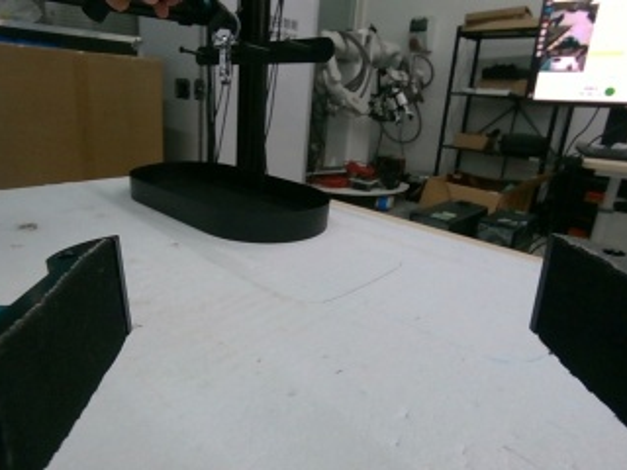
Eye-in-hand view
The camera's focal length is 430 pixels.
What's the distance from my viewpoint to the spot at pixel (439, 116) in cm? Answer in JSON.
Answer:
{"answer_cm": 333.6}
depth from camera for the spot at pixel (177, 345)
(Unit: cm) Answer in JSON.
Answer:
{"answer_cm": 24.2}
In terms of distance from the camera, does the spot at pixel (359, 355) exceed the spot at pixel (120, 314)? Answer in JSON.
Answer:
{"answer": true}
